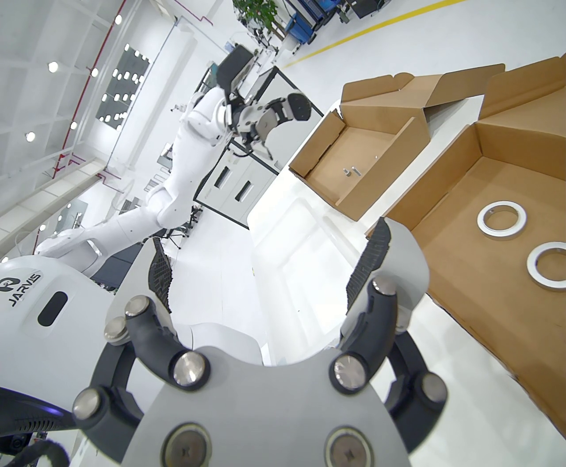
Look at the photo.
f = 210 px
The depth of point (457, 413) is 0.20 metres.
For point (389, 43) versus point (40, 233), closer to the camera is point (389, 43).
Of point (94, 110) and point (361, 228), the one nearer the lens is point (361, 228).
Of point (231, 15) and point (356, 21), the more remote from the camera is point (231, 15).
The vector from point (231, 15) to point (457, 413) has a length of 6.32 metres.
